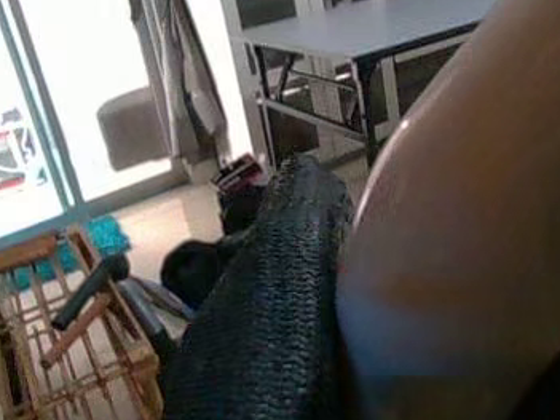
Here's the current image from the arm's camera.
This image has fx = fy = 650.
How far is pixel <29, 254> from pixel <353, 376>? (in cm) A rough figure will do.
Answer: My estimate is 135 cm.
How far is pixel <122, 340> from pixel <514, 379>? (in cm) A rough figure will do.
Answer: My estimate is 102 cm.
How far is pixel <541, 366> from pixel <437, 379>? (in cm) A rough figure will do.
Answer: My estimate is 1 cm.
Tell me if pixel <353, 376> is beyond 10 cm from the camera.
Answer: Nope.
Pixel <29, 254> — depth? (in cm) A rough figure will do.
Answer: Its depth is about 132 cm.
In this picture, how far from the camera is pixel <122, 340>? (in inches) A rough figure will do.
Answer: Approximately 41 in.
